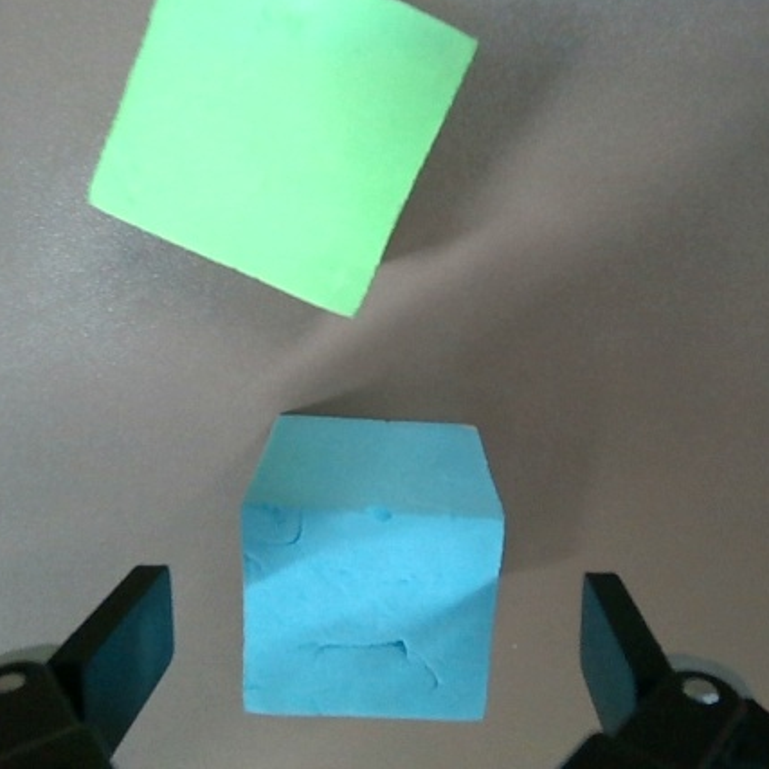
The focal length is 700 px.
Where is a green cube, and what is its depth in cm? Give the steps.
Location: (283, 128)
Edges: (137, 52), (415, 179)
Size in pixels = sqrt((415 - 137)^2 + (179 - 52)^2) = 306 px
Actual size ≈ 5.8 cm
Depth = focal length * actual size / size in pixels = 700 * 5.8 / 306 = 13.3 cm
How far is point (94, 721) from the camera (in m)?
0.115
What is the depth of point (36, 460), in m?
0.218
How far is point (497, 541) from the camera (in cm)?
16.3
